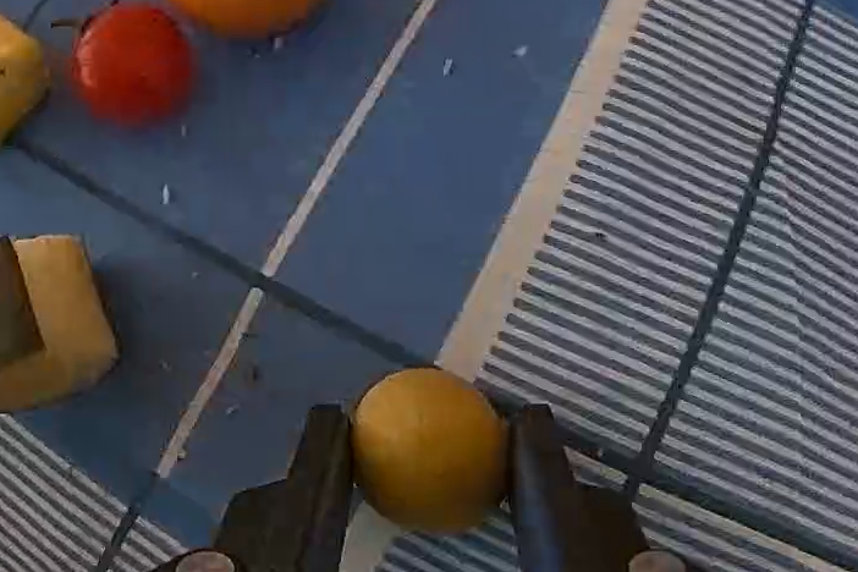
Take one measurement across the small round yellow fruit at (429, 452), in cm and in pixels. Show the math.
Real span ~ 2.6 cm
Edges: (429, 367), (429, 534)
Span in the image = 534 - 367 = 167 px
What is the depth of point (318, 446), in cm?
10.3
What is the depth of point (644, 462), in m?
0.122
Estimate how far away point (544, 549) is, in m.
0.086
